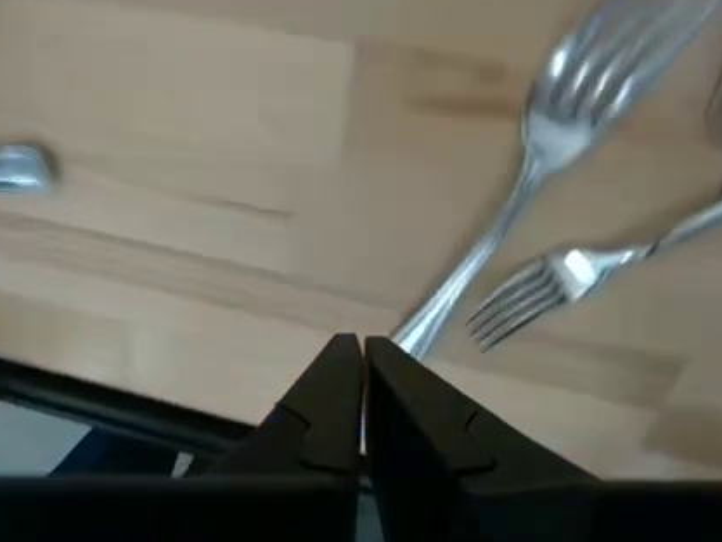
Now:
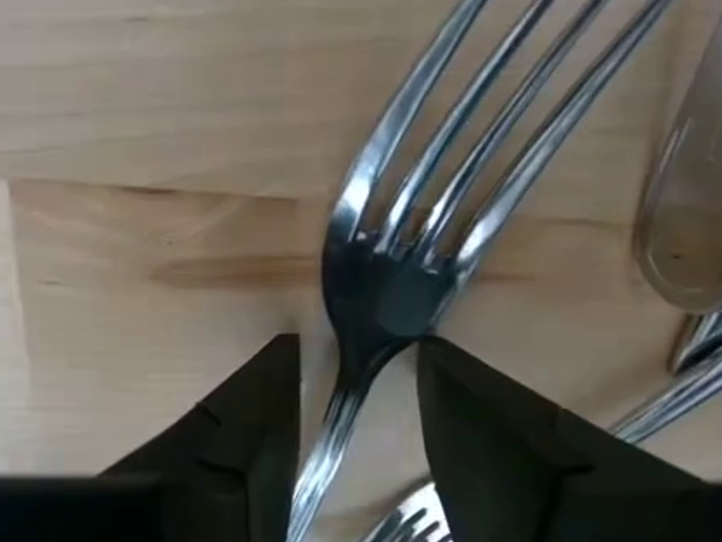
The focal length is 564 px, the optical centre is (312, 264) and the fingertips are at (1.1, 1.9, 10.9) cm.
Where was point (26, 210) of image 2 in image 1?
[362, 63]
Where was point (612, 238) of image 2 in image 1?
[694, 108]
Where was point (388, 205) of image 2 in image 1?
[571, 75]
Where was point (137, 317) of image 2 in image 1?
[408, 131]
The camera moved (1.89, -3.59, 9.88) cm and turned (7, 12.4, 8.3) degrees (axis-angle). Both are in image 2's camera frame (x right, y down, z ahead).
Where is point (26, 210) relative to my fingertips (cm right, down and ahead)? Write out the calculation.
Same point in image 1: (362, 63)
Lens distortion: small
Without the rotation = (362, 63) rotated by (-7, -12.4, -8.3) degrees = (216, 140)
Shift in x = 216 − 26 = 190 px
Pixels from centre = 216 − 312 = -96 px
Depth = (focal length × move right − pixels from centre × move ahead) / shift = (564 × 1.89 − (-96) × 9.88) / 190 = (1065.96 − (-948.48)) / 190 = 2014.44 / 190 = 10.6 cm
Right of the camera = (x − centre x) × depth / focal length = (26 − 312) × 10.6 / 564 = -5.4 cm
Down from the camera = (y − centre y) × depth / focal length = (210 − 264) × 10.6 / 564 = -1.0 cm
From the fingertips = (right, down, depth) − fingertips = (-5.4, -1.0, 10.6) − (1.1, 1.9, 10.9) = (-6.5, -2.9, -0.3) cm
Between the fingers? no
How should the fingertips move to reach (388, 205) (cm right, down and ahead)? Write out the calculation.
Same point in image 1: (571, 75)
Lens distortion: small
Without the rotation = (571, 75) rotated by (-7, -12.4, -8.3) degrees = (407, 135)
Shift in y = 135 − 205 = -70 px
Pixels from centre = 135 − 264 = -129 px
Depth = (focal length × move down − pixels from centre × move ahead) / shift = (564 × (-3.59) − (-129) × 9.88) / (-70) = (-2024.76 − (-1274.52)) / (-70) = -750.24 / (-70) = 10.7 cm
Right of the camera = (x − centre x) × depth / focal length = (388 − 312) × 10.7 / 564 = 1.4 cm
Down from the camera = (y − centre y) × depth / focal length = (205 − 264) × 10.7 / 564 = -1.1 cm
From the fingertips = (right, down, depth) − fingertips = (1.4, -1.1, 10.7) − (1.1, 1.9, 10.9) = (0.3, -3.0, -0.2) cm
Between the fingers? no
